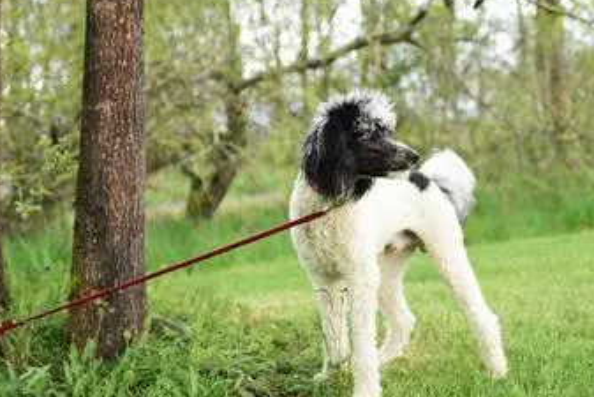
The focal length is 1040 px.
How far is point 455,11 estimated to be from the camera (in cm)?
1173

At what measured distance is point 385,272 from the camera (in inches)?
223

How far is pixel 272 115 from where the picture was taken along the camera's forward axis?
40.3 ft

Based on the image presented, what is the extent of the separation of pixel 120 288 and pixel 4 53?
12.4 feet

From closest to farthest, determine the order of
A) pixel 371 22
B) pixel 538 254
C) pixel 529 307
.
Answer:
pixel 529 307 < pixel 538 254 < pixel 371 22

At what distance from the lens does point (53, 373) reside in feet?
15.9

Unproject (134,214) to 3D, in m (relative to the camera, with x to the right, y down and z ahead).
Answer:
(-0.77, 0.07, 4.99)

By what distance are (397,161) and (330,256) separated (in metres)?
0.61

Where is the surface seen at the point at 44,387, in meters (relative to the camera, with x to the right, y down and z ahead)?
(-1.08, 0.81, 4.53)

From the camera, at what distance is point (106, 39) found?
4.88m

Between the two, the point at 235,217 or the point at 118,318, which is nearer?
the point at 118,318

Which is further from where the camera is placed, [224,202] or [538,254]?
[224,202]

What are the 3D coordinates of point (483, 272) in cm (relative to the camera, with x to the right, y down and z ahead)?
(177, 70, 977)

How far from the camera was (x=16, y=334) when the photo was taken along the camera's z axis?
497cm

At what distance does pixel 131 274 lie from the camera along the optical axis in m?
5.00

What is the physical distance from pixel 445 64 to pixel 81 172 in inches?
302

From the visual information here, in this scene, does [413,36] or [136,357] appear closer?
[136,357]

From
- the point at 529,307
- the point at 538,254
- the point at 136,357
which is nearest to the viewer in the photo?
the point at 136,357

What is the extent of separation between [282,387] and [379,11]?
26.1ft

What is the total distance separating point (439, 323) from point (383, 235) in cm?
207

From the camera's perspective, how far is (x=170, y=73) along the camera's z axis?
11943mm

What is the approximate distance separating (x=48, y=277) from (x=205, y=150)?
4932 mm

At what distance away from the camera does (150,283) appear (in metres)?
7.74
